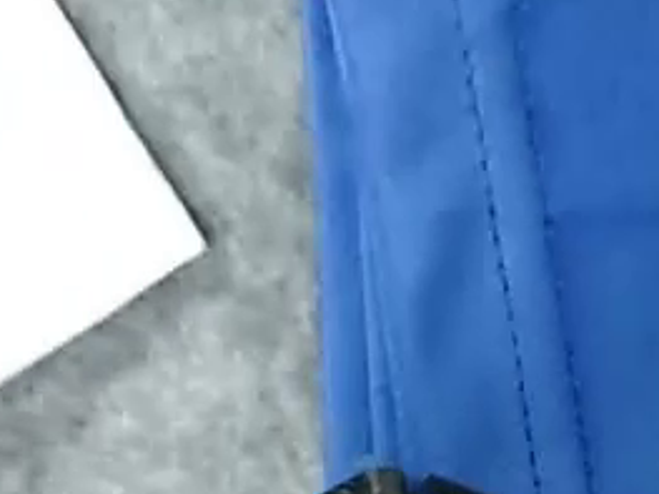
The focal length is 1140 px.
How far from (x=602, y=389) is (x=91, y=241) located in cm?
5.9

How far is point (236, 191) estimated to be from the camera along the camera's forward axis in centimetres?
13.2

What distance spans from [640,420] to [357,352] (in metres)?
0.03

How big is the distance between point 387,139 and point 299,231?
0.02 metres

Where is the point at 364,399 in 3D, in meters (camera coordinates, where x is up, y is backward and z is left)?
(-0.016, -0.121, -0.004)

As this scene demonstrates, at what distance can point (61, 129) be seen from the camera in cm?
13.3

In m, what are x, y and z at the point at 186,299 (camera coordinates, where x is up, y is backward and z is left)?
(-0.006, -0.133, 0.016)

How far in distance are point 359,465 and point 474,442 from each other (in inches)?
0.55

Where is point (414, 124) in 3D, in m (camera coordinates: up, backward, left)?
(0.012, -0.115, -0.009)

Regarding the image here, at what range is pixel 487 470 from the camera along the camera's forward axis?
0.372ft

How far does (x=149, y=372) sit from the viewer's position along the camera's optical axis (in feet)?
0.44

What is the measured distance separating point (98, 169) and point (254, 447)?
3.6 cm

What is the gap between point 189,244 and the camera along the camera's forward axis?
0.13 m

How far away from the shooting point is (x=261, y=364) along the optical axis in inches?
5.17

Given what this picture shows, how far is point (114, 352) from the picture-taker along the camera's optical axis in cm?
13.4

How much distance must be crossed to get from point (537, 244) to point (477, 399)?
0.02m

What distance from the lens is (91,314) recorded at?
13.1cm

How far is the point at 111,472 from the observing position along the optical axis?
13.3 centimetres
